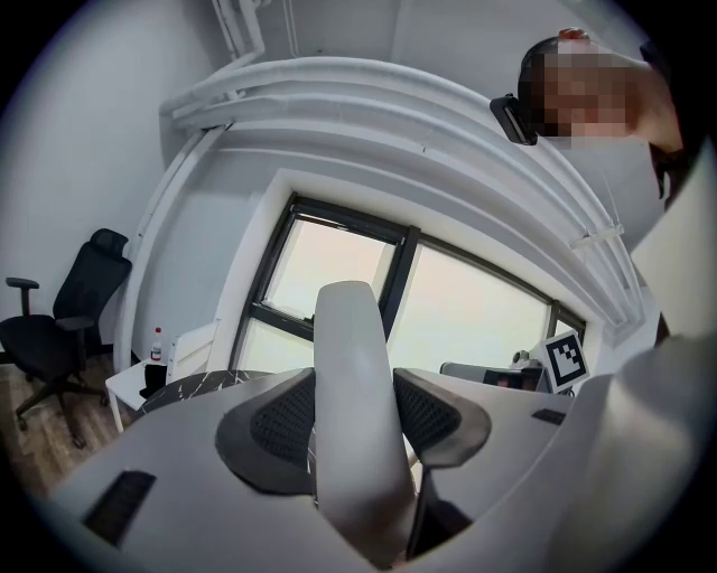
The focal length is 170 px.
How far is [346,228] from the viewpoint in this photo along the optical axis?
1127 mm

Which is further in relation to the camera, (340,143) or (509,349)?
(509,349)

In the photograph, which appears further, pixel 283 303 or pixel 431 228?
pixel 283 303

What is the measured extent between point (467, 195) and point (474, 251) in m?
0.41

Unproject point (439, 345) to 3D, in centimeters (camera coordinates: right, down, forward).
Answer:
(59.5, 41.9, 109.6)

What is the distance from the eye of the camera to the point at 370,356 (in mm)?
100

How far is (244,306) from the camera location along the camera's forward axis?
1021 millimetres

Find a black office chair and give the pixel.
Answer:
(56, 325)

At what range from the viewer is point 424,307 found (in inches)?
44.38

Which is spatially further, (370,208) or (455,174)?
(370,208)

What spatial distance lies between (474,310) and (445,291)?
0.29 m

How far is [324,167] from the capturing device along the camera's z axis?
88.1cm

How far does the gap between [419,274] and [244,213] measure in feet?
3.92

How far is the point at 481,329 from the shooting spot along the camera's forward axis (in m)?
1.11

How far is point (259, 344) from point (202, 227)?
892 mm

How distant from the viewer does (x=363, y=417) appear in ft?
0.27

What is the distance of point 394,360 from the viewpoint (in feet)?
3.56

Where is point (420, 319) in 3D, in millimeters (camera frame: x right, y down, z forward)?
(448, 229, 1118)
